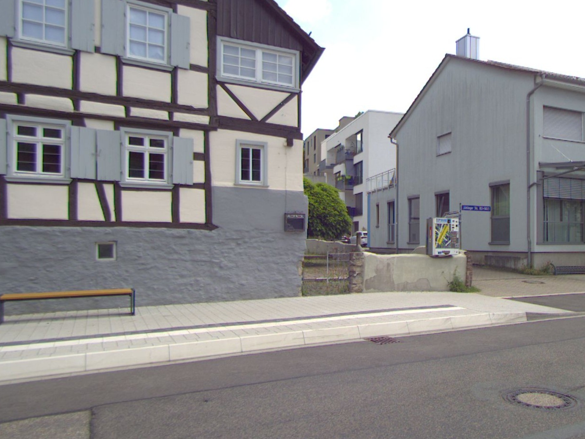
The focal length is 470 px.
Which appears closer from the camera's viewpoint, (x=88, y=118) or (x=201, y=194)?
(x=88, y=118)

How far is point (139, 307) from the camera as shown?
396 inches

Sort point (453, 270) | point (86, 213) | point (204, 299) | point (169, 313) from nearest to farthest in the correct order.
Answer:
point (169, 313) → point (86, 213) → point (204, 299) → point (453, 270)

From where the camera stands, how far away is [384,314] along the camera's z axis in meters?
8.45

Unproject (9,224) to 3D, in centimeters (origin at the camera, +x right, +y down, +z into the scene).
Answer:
(-518, 9, 944)

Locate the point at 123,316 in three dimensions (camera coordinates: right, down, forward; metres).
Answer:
(-3.06, 1.72, 9.05)

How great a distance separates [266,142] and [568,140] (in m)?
15.0

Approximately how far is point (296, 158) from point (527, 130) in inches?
486

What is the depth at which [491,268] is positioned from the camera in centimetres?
1876

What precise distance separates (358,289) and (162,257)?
4870mm

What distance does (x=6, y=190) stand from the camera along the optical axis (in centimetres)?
946

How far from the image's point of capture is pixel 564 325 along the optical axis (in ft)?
26.3

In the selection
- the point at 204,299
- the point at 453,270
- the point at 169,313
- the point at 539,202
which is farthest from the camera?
the point at 539,202

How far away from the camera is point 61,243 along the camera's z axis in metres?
9.76

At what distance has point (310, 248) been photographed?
112ft

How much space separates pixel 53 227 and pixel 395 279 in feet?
26.4

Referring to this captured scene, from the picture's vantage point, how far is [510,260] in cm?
1902

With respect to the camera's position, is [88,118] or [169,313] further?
[88,118]

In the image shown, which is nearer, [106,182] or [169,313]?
[169,313]

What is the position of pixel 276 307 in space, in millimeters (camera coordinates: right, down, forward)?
(-303, 1707, 9548)

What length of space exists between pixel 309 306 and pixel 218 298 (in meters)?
2.30

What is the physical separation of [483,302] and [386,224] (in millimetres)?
21530

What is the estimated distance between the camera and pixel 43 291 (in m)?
9.68
